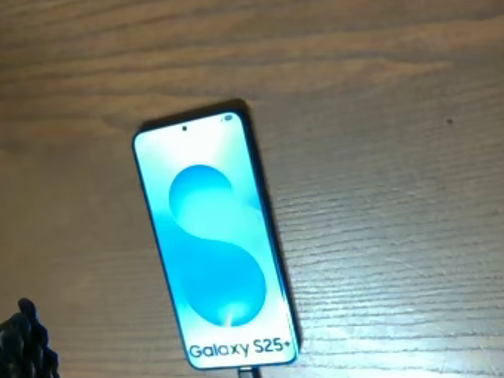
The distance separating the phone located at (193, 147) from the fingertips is 7.9 in.
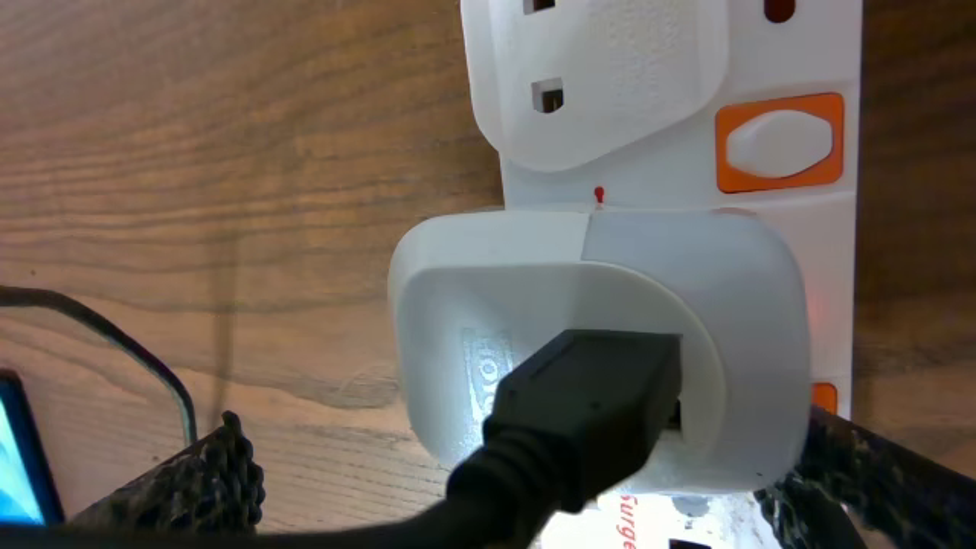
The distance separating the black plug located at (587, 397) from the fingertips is 2.0 in.
